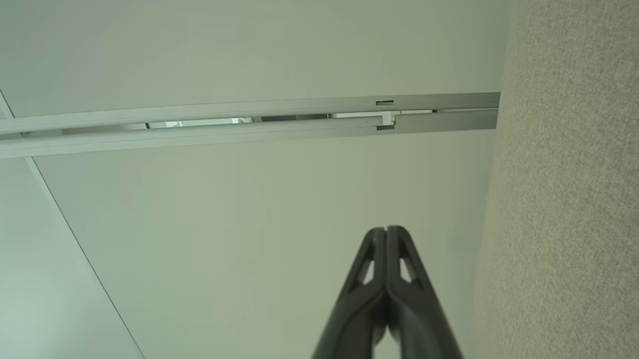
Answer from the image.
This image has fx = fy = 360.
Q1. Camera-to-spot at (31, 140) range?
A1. 62.7 cm

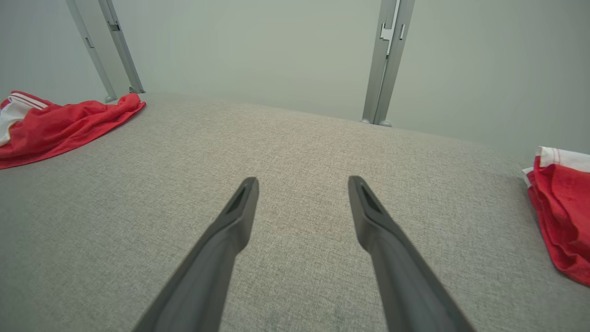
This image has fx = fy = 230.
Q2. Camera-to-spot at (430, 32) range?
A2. 51.3 cm

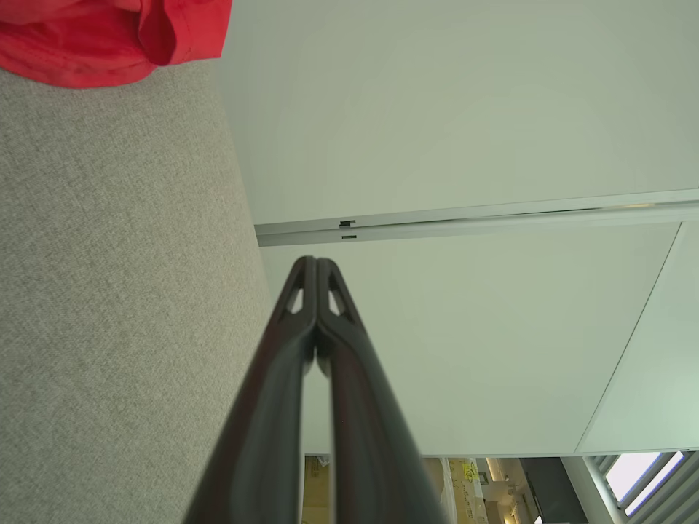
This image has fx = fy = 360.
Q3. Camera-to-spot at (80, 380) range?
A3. 14.6 cm

